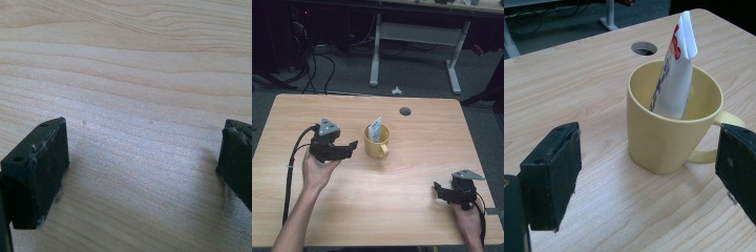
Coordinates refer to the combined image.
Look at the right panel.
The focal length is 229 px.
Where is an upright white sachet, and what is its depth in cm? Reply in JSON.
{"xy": [675, 67], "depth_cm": 15.7}
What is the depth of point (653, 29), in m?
0.482
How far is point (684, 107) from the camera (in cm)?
18.5
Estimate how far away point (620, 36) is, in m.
0.456
